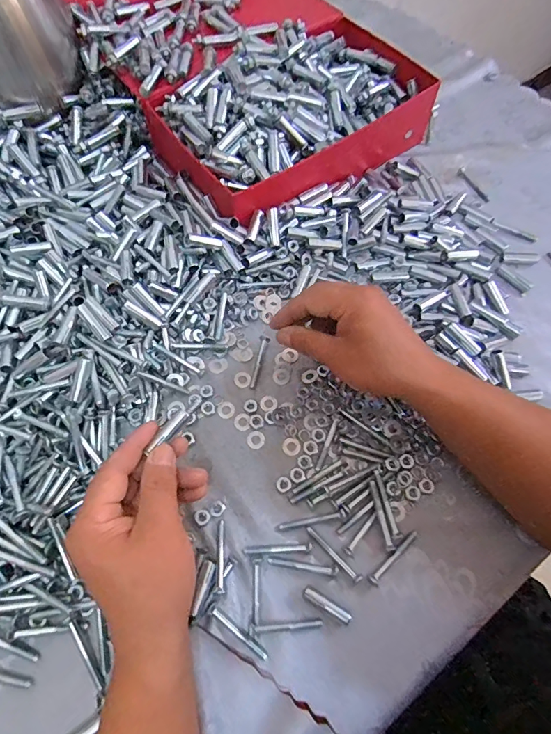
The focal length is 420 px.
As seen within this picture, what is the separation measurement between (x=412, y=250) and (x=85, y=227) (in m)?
0.363

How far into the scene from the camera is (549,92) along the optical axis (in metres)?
1.842

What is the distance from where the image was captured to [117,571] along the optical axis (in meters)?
0.253

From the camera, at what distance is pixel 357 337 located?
32.3 cm

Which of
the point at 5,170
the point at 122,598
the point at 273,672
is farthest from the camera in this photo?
the point at 5,170

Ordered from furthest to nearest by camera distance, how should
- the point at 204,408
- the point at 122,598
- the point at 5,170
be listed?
the point at 5,170 > the point at 204,408 > the point at 122,598

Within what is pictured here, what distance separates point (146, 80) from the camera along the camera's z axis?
460 mm

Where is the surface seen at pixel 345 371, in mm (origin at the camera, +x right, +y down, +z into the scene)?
(56, 3, 337)

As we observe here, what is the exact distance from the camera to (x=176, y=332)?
1.381 ft

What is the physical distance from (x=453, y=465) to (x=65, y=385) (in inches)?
14.02

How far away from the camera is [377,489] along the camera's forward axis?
36.2 cm

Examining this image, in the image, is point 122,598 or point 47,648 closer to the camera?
point 122,598

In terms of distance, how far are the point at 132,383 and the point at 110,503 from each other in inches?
5.26

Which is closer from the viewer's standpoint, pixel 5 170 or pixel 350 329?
pixel 350 329

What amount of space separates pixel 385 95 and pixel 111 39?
0.334 meters

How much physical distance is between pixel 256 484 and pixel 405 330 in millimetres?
182

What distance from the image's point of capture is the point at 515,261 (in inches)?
18.60

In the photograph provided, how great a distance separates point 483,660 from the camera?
0.458 metres

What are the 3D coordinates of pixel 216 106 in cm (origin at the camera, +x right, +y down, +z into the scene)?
(-6.3, -27.7, 44.5)

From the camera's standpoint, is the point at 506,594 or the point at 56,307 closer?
the point at 506,594

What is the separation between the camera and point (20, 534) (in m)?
0.333

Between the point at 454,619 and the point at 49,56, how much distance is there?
699 mm

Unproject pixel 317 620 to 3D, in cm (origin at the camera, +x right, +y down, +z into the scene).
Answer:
(3.2, 19.6, 33.1)
